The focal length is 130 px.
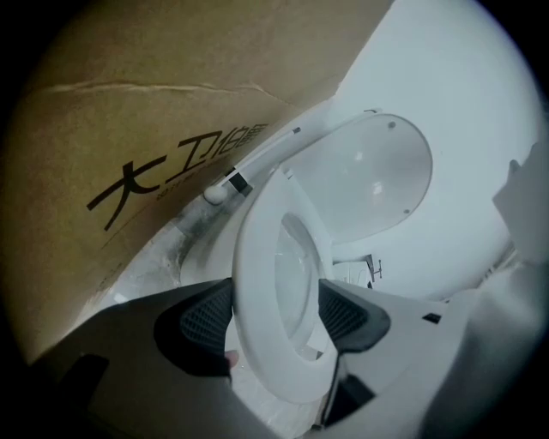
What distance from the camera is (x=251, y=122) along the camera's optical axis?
18.1 centimetres

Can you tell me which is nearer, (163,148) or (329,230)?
(163,148)

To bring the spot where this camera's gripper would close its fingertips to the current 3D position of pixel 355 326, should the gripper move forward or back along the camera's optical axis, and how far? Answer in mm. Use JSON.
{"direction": "back", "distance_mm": 63}

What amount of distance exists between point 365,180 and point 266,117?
11.31 inches

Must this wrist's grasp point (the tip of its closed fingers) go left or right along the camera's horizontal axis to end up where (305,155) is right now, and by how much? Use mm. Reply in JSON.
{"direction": "right", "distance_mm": 66}

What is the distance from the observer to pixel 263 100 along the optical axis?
135 mm

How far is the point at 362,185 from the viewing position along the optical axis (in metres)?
0.308

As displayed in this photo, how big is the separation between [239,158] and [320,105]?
0.371m

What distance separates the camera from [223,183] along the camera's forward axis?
26.34 inches

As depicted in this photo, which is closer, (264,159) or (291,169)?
(291,169)

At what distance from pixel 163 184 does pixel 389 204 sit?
0.521m

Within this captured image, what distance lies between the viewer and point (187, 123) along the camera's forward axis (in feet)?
0.251

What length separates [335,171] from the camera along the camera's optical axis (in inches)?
11.92

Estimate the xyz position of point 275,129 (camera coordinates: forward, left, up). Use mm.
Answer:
(410, -1, 320)

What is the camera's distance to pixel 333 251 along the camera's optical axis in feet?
2.852

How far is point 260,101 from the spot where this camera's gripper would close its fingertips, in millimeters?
206

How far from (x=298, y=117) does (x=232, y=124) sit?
41.3cm

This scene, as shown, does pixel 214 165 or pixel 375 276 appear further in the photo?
pixel 375 276

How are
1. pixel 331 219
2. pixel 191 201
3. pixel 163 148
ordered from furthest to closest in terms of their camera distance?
1. pixel 191 201
2. pixel 331 219
3. pixel 163 148

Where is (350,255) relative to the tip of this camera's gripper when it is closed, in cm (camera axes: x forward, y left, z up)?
(73.4, -53.4, -20.8)

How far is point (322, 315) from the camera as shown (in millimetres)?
83

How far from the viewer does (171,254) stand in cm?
40.1

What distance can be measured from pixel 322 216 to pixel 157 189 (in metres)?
0.397

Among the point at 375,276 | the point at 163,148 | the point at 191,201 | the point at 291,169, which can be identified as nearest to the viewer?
the point at 163,148

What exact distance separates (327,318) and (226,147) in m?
0.272

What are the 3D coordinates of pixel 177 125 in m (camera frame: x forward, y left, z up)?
(0.070, 0.073, 0.070)

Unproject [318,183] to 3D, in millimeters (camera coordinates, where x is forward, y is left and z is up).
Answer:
(334, -117, 95)
